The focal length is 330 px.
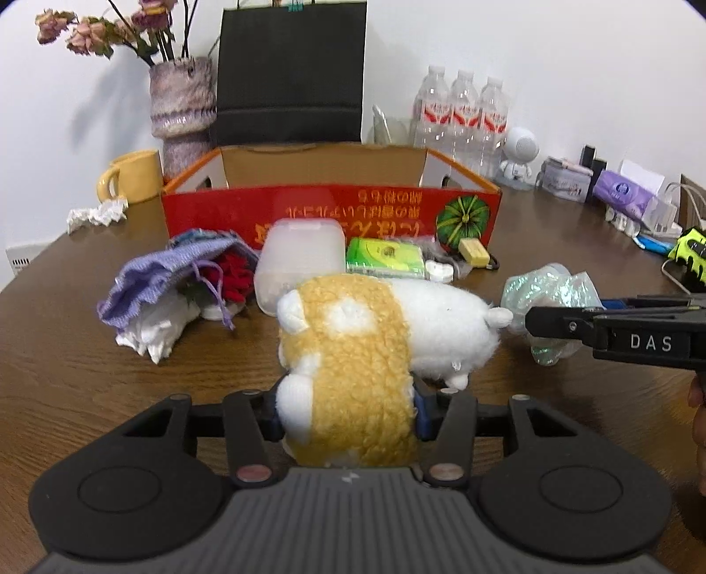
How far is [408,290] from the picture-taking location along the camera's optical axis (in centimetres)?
15.9

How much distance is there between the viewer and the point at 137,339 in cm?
18.4

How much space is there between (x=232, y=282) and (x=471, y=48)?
669 mm

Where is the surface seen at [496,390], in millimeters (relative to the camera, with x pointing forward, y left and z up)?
(189, -91, -60)

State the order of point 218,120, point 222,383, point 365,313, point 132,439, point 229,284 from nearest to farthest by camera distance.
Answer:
point 132,439 → point 365,313 → point 222,383 → point 229,284 → point 218,120

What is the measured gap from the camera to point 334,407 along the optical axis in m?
0.105

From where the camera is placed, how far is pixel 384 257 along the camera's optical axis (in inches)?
10.78

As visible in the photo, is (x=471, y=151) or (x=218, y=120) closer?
(x=218, y=120)

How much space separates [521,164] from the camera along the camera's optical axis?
603 millimetres

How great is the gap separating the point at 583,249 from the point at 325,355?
0.443 meters

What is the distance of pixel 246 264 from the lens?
230 mm

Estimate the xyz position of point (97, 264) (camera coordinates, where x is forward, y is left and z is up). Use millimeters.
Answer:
(293, 290, 36)

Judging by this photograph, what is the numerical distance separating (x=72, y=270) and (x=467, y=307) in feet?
1.338

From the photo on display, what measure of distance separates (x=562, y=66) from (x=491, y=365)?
0.757 metres

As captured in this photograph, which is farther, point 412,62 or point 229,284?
point 412,62

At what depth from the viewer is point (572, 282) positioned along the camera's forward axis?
185 mm

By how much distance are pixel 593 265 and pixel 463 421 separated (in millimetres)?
397

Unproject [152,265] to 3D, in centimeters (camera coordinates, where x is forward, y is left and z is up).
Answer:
(15.3, 10.7, 1.7)

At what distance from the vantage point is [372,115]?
23.69 inches

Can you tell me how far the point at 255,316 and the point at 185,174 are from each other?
19.4 cm

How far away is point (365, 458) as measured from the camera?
10.3 centimetres

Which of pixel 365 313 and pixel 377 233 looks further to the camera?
pixel 377 233

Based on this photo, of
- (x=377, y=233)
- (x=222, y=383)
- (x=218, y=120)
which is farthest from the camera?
(x=218, y=120)
